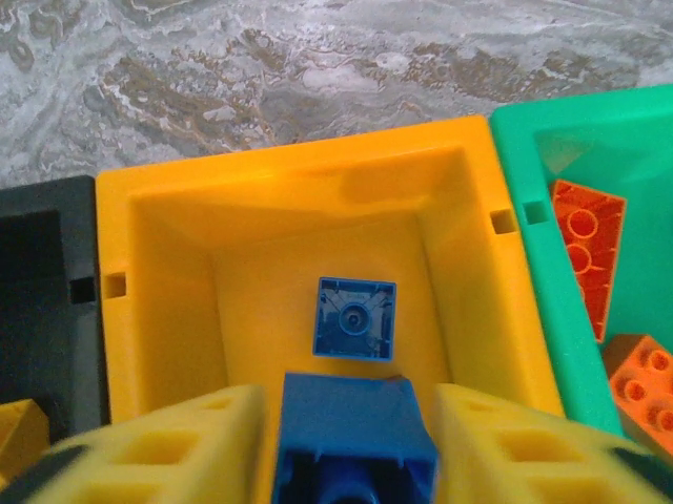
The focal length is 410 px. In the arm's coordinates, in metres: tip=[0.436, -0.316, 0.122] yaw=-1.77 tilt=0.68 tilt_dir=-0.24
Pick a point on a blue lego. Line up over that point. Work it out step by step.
Blue lego: at (355, 309)
Where the gripper would land: (340, 380)
Gap right in the picture ~ 0.005 m
Gap up in the picture ~ 0.029 m
Picture right, in the arm's axes = (cos(yaw), sin(yaw)) = (cos(-1.77), sin(-1.77)) = (-0.198, -0.980)
Picture up, in the arm's axes = (-sin(yaw), cos(yaw)) = (0.980, -0.198)
Move = gap right * picture right + gap up * picture up = 0.005 * (-0.198, -0.980) + 0.029 * (0.980, -0.198) = (0.027, -0.011) m
Goal = tip + move = (0.436, -0.316) + (0.027, -0.011) = (0.463, -0.327) m
Distance to move = sqrt(0.027**2 + (-0.011)**2) = 0.029 m
Already lined up (within 0.02 m)? 0.029 >= 0.02, so no
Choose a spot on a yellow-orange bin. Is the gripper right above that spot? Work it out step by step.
Yellow-orange bin: at (218, 246)
Where the gripper would land: (340, 380)
Gap right in the picture ~ -0.053 m
Gap up in the picture ~ 0.057 m
Picture right, in the arm's axes = (cos(yaw), sin(yaw)) = (cos(-1.77), sin(-1.77)) = (-0.198, -0.980)
Picture up, in the arm's axes = (-sin(yaw), cos(yaw)) = (0.980, -0.198)
Move = gap right * picture right + gap up * picture up = -0.053 * (-0.198, -0.980) + 0.057 * (0.980, -0.198) = (0.066, 0.041) m
Goal = tip + move = (0.436, -0.316) + (0.066, 0.041) = (0.502, -0.275) m
Distance to move = sqrt(0.066**2 + 0.041**2) = 0.078 m
Lined up (within 0.02 m)? 0.078 >= 0.02, so no
